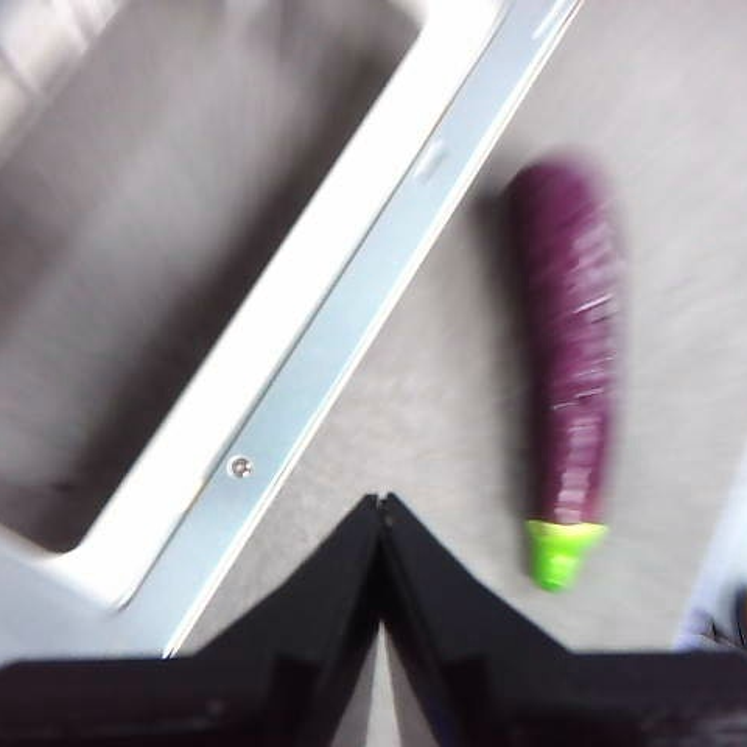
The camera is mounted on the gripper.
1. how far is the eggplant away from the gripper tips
172 millimeters
